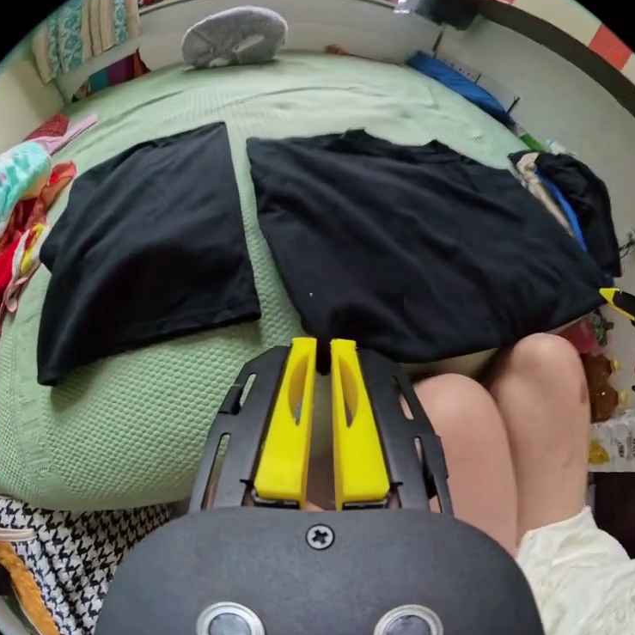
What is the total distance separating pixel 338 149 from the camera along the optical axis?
0.378m

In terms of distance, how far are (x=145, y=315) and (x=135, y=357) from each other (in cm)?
5.0

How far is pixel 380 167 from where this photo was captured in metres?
0.364

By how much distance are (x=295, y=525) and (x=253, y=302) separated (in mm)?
230

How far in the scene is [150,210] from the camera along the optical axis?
265 mm

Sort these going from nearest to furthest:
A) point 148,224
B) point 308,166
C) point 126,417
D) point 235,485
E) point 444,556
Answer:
point 444,556, point 235,485, point 126,417, point 148,224, point 308,166

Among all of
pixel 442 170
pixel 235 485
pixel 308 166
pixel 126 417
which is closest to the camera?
pixel 235 485

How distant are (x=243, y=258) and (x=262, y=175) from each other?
0.154m

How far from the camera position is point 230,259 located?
0.850 feet

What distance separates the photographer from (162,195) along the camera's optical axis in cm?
28.0

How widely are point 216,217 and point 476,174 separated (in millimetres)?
529

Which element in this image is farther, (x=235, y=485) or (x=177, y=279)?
(x=177, y=279)

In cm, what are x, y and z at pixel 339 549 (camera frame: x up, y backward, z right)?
(-5.1, -3.7, 0.4)

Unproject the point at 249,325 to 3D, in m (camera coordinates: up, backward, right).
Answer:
(-0.008, -0.268, -0.077)

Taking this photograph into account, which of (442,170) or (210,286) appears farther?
(442,170)

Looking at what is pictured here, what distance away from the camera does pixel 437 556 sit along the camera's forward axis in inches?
1.29

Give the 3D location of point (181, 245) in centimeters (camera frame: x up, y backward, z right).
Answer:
(8.4, -24.2, -15.1)

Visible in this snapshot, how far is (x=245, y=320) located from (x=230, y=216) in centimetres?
13.4

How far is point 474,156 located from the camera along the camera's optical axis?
478 mm

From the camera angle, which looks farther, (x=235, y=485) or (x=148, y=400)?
(x=148, y=400)

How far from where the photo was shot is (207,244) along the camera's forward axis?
0.833 feet

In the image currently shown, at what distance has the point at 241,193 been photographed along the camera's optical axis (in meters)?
0.317

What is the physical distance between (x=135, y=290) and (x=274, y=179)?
234 millimetres
